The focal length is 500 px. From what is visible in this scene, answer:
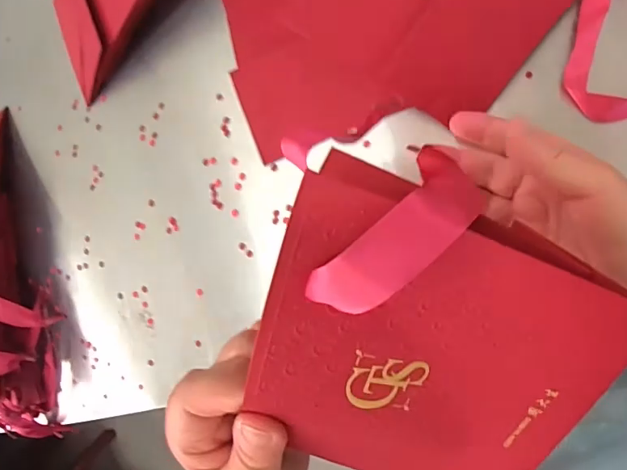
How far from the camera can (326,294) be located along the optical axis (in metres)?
0.15

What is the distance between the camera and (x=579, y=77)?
26.5cm

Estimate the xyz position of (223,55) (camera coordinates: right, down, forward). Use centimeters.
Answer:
(-7.5, -12.9, 35.1)

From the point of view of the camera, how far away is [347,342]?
174 mm

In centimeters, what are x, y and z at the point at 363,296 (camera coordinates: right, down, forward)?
(1.5, 1.9, 15.1)

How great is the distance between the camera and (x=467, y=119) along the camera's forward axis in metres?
0.27

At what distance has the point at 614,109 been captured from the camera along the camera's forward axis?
260 mm

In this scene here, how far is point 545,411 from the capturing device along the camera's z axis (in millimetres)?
182

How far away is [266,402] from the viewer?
0.18 m

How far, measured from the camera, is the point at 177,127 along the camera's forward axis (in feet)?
1.20

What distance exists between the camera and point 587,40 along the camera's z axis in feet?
0.85
